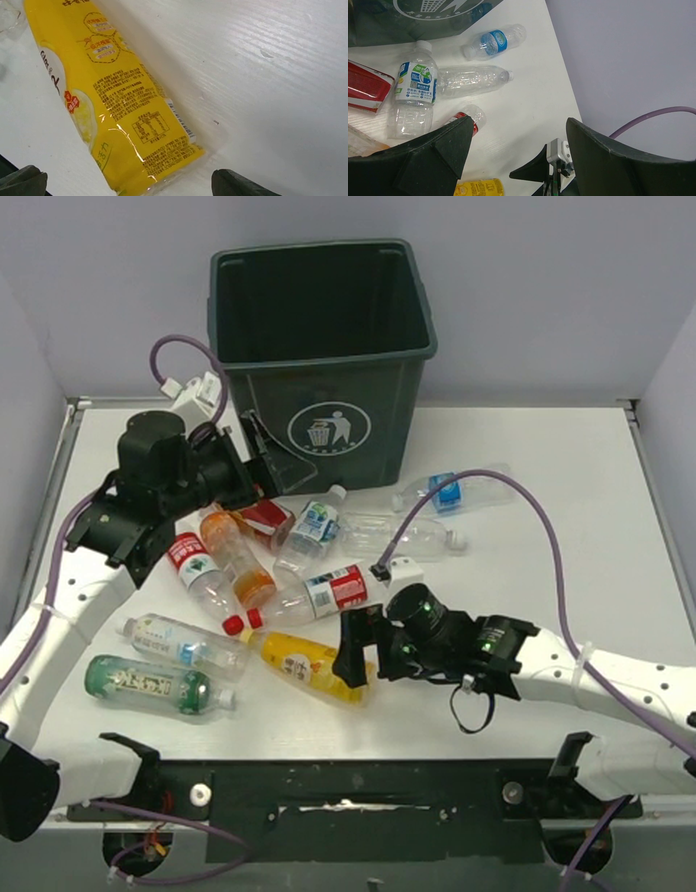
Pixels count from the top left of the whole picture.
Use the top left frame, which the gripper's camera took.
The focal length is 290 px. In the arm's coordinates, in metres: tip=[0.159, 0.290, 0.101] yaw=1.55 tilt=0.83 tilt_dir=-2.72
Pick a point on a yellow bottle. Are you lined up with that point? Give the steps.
Yellow bottle: pixel (118, 104)
Spot straight below the gripper: (143, 164)
Gap right in the picture ≈ -0.020 m
Gap up in the picture ≈ 0.034 m
Picture right, in the arm's axes = (cos(yaw), sin(yaw)) = (cos(1.55), sin(1.55)) = (0.021, 1.000)
Picture up, in the arm's axes = (-sin(yaw), cos(yaw)) = (-1.000, 0.021)
Move = gap right × picture right + gap up × picture up = -0.020 × (0.021, 1.000) + 0.034 × (-1.000, 0.021) = (-0.034, -0.019) m
New position = tip + move = (0.159, 0.290) + (-0.034, -0.019) = (0.125, 0.271) m
Distance to move = √((-0.034)² + (-0.019)²) = 0.039 m
Lined up (within 0.02 m)? 0.039 ≥ 0.02, so no
